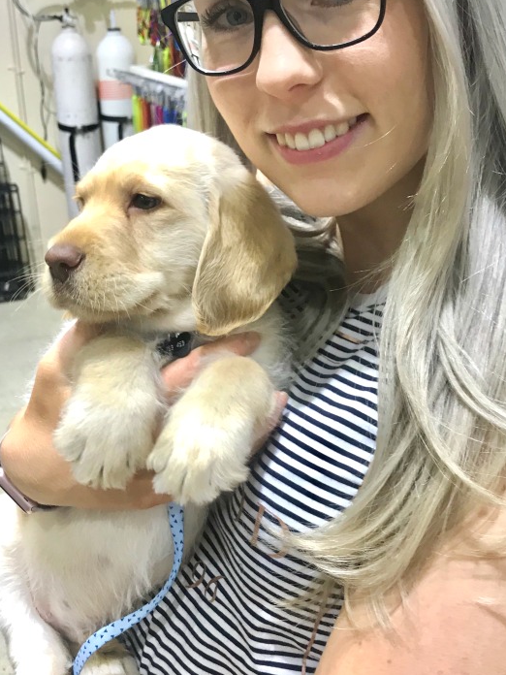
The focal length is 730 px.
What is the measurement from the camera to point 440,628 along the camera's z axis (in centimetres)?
62

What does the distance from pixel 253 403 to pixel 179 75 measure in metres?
2.36

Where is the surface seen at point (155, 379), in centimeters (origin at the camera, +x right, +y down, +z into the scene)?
(-12, 5, 92)

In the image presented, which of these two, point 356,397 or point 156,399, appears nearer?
point 356,397

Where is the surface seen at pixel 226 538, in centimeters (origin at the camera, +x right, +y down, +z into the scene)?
(-3, 23, 83)

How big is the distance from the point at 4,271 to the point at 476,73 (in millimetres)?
3604

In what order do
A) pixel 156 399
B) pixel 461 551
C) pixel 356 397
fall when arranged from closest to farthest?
1. pixel 461 551
2. pixel 356 397
3. pixel 156 399

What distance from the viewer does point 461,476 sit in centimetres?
63

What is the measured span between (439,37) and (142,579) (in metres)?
0.72

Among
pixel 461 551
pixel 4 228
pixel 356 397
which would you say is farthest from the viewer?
pixel 4 228

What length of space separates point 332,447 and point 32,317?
328cm

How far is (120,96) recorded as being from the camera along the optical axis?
368 cm

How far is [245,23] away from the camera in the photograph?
0.73 m

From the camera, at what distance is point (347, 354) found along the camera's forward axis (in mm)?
807

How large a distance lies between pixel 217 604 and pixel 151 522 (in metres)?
0.15

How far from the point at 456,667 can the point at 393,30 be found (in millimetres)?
554

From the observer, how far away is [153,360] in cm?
95

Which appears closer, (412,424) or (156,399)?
(412,424)

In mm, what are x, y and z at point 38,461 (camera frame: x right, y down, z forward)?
(-271, 156, 906)

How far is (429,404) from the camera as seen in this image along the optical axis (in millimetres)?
673

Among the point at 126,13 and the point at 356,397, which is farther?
the point at 126,13

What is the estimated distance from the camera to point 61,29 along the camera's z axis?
390cm

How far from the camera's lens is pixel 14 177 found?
412 centimetres
